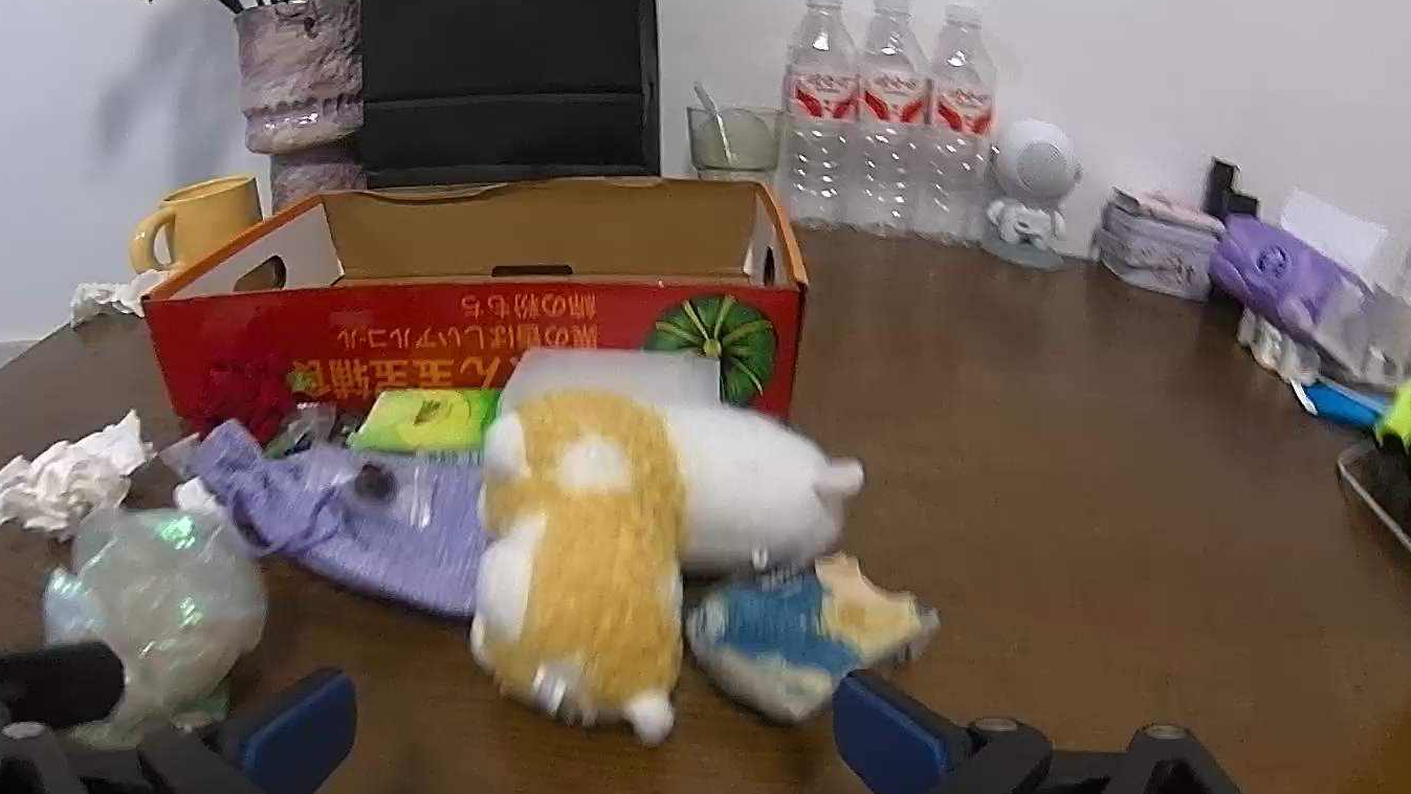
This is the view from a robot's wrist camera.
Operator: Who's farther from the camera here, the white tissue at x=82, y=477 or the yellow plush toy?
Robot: The white tissue.
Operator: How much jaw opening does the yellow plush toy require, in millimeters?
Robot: 53 millimeters.
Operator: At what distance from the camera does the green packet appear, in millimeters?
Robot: 329 millimeters.
